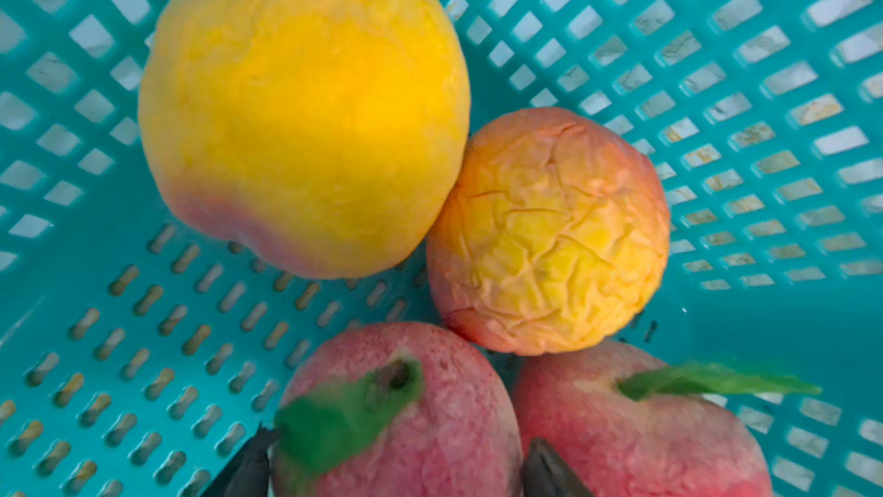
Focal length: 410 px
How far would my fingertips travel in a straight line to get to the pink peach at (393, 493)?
1.3 centimeters
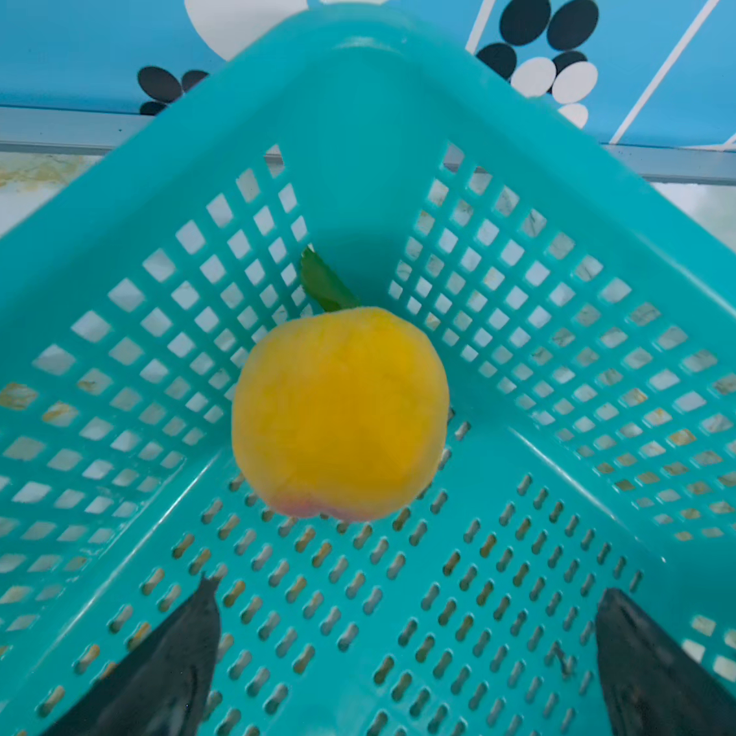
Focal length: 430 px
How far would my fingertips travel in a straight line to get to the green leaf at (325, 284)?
12.4 centimeters
